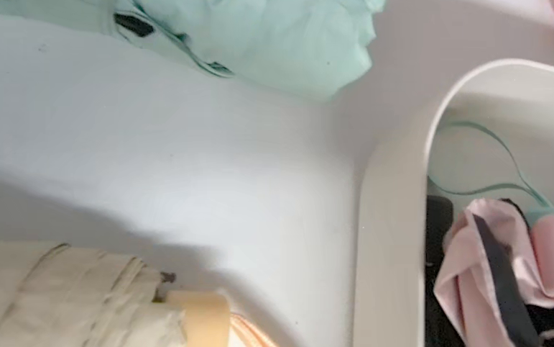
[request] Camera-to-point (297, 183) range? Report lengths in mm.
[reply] Estimated at 229 mm.
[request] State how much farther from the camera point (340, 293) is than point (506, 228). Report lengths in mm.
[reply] I'd say 85 mm.
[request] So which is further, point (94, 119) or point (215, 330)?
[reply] Point (94, 119) is deeper.
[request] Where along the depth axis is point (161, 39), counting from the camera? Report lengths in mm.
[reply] I'd estimate 177 mm.
